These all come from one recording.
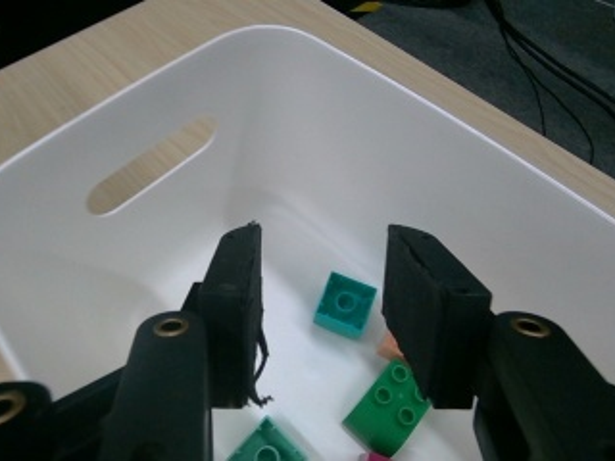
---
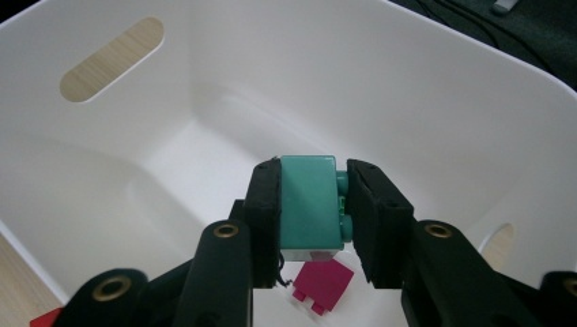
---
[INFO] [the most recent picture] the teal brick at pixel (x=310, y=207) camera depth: 3.7 in.
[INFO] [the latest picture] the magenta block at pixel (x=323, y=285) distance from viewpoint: 8.0 in.
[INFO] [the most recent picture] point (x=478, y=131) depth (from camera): 6.6 in.
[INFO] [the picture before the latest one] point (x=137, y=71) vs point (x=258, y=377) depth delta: 5.6 in.
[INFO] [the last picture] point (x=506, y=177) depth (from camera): 6.3 in.
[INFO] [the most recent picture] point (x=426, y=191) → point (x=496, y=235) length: 2.9 in.
